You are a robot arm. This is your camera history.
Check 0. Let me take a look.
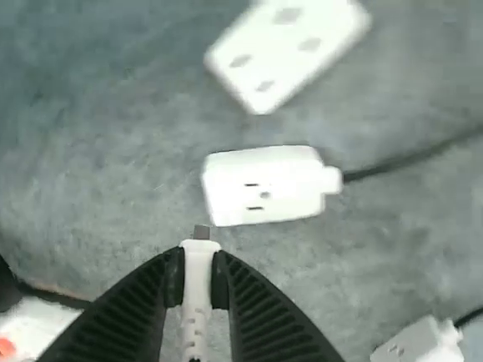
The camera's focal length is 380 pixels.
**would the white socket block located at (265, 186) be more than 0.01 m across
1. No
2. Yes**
2. Yes

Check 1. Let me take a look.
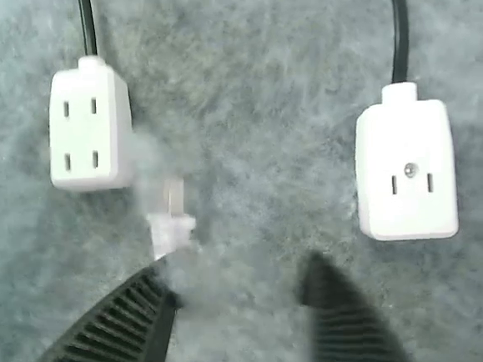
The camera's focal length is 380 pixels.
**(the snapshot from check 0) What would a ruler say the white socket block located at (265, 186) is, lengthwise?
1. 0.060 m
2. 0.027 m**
1. 0.060 m

